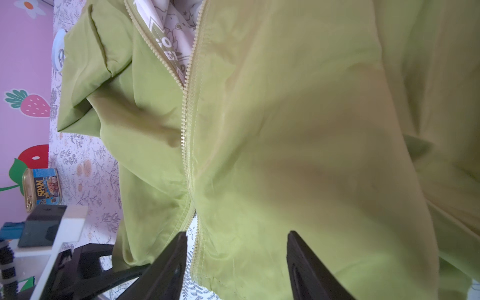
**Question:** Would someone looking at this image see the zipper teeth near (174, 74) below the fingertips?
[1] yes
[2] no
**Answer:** [2] no

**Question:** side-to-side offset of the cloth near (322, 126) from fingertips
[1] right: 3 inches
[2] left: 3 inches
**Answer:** [1] right: 3 inches

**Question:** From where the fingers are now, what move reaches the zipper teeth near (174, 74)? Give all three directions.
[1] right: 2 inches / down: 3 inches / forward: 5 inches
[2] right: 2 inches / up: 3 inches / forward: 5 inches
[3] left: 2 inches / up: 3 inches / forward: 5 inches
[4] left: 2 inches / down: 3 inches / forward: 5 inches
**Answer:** [3] left: 2 inches / up: 3 inches / forward: 5 inches

